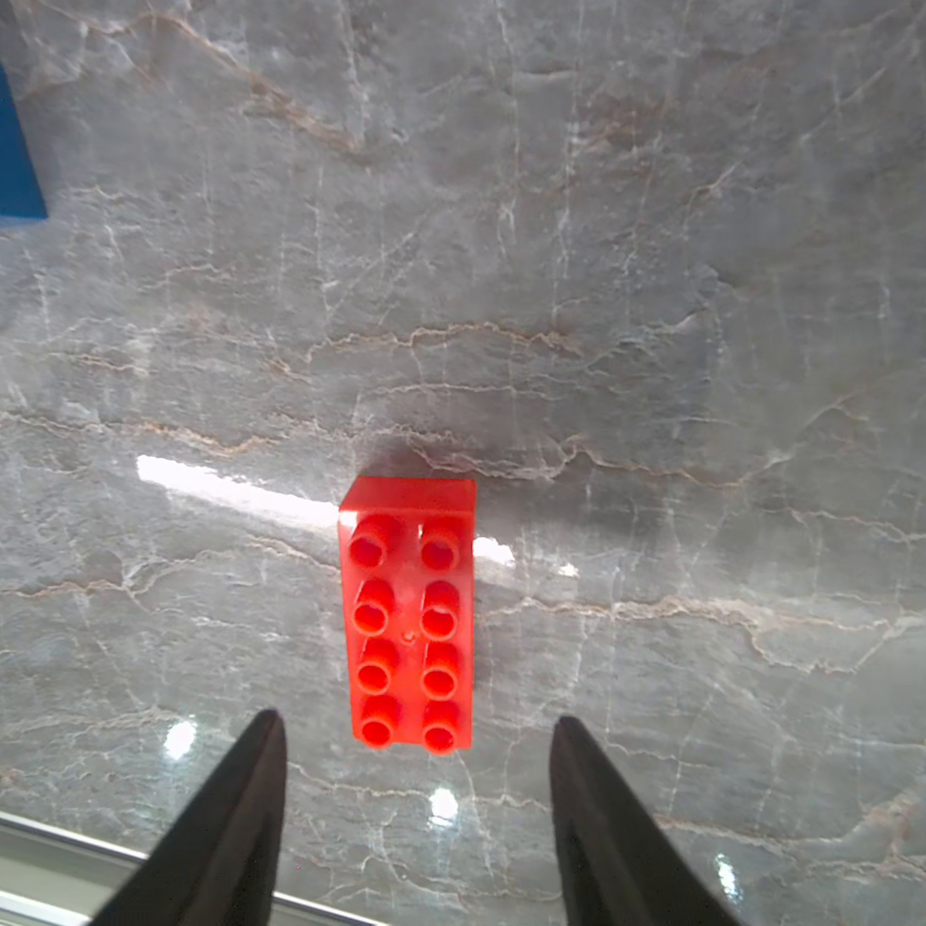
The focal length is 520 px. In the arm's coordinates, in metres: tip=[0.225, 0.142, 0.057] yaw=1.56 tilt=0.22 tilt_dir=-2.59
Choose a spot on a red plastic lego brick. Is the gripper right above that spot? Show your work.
Red plastic lego brick: at (407, 522)
Going straight down, the gripper lands at: (431, 641)
Gap right in the image ≈ -0.005 m
Gap up in the image ≈ 0.026 m
Image right, in the arm's axes = (cos(yaw), sin(yaw)) = (cos(1.56), sin(1.56)) = (0.011, 1.000)
Image up, in the arm's axes = (-sin(yaw), cos(yaw)) = (-1.000, 0.011)
Move = gap right × image right + gap up × image up = -0.005 × (0.011, 1.000) + 0.026 × (-1.000, 0.011) = (-0.026, -0.005) m
New position = tip + move = (0.225, 0.142) + (-0.026, -0.005) = (0.199, 0.137) m
Length of the move = √((-0.026)² + (-0.005)²) = 0.026 m
Lined up (within 0.02 m)? 0.026 ≥ 0.02, so no
